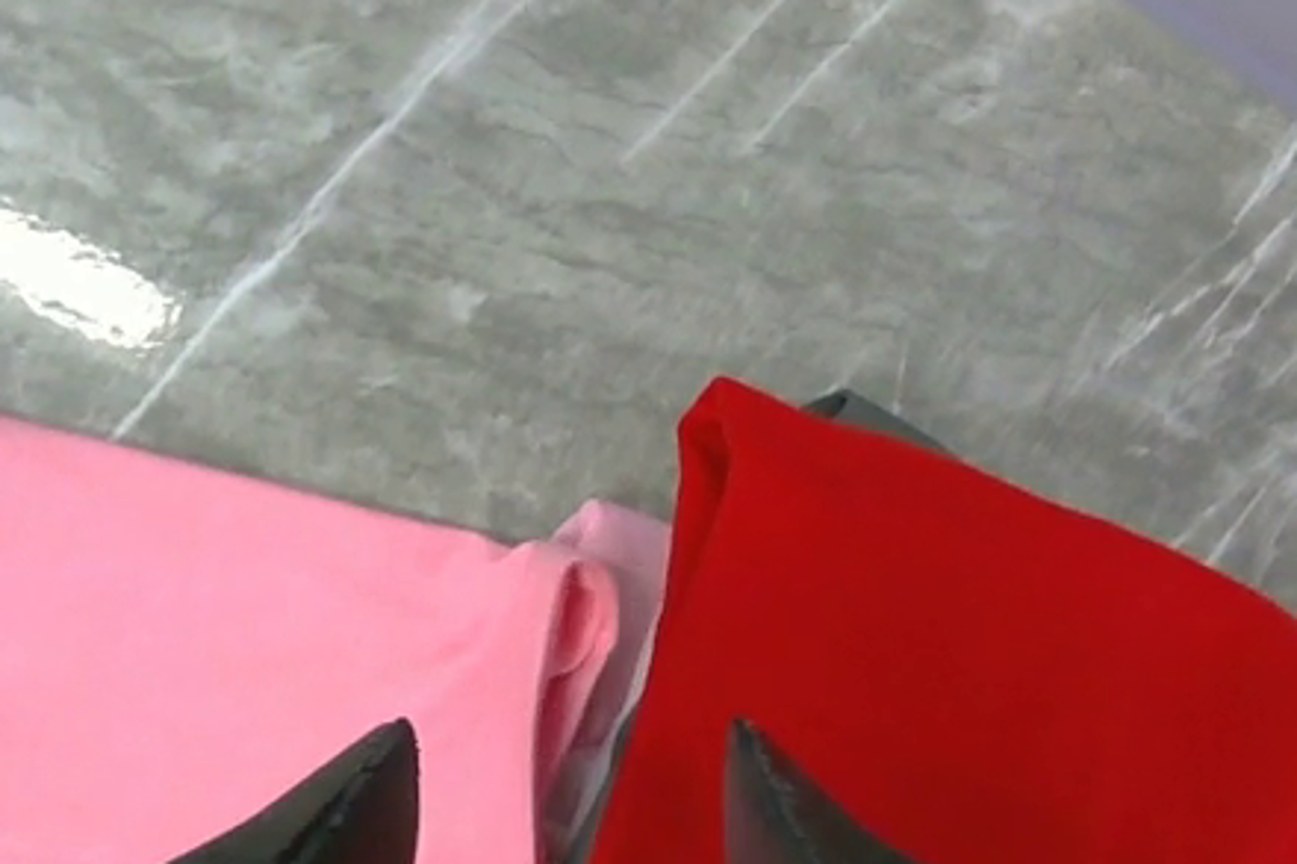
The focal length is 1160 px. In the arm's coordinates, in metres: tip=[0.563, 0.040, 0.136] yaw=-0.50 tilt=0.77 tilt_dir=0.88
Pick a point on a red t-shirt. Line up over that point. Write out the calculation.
Red t-shirt: at (968, 706)
Where the gripper would land: (499, 627)
Error right in the image ~ 0.085 m
Error up in the image ~ -0.009 m
Image right, in the arm's axes = (cos(yaw), sin(yaw)) = (cos(-0.50), sin(-0.50)) = (0.878, -0.479)
Image up, in the arm's axes = (-sin(yaw), cos(yaw)) = (0.479, 0.878)
Move = error right * image right + error up * image up = 0.085 * (0.878, -0.479) + (-0.009) * (0.479, 0.878) = (0.070, -0.049) m
Target = tip + move = (0.563, 0.040) + (0.070, -0.049) = (0.633, -0.009) m
Length of the move = sqrt(0.070**2 + (-0.049)**2) = 0.085 m
Lined up already (within 0.02 m)? 0.085 >= 0.02, so no
